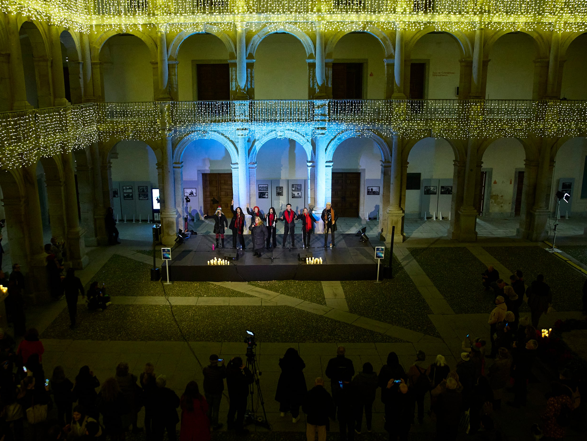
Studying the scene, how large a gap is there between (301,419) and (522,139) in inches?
644

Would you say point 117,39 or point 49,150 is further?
point 117,39

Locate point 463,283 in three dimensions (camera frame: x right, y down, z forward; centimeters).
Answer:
(555, 206, 1732)

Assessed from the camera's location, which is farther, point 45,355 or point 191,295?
point 191,295

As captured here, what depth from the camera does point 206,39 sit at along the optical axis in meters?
23.6

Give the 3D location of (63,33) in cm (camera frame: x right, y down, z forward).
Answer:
(-836, -679, 1866)

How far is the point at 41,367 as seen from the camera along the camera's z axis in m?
9.82

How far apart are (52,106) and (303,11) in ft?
32.5

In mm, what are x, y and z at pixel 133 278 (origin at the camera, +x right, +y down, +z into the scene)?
(-5427, 1968, 17498)

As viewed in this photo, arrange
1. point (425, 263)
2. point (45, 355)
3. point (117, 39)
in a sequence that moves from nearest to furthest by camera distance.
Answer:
point (45, 355)
point (425, 263)
point (117, 39)

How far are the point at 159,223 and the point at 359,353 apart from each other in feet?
38.6

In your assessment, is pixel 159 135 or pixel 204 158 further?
pixel 204 158

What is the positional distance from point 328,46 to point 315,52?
0.56 m

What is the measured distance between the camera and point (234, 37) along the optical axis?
20589 millimetres

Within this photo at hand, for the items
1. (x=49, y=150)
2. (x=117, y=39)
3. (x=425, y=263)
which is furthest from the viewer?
(x=117, y=39)

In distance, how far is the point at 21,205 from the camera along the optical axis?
14.9 m

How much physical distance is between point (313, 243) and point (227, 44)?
8.67 meters

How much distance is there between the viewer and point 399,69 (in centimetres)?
2083

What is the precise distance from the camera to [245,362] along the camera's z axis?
1190 cm

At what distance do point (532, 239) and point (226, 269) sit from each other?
515 inches

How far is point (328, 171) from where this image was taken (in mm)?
22079

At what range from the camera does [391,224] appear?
72.0ft

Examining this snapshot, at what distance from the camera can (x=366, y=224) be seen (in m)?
24.7
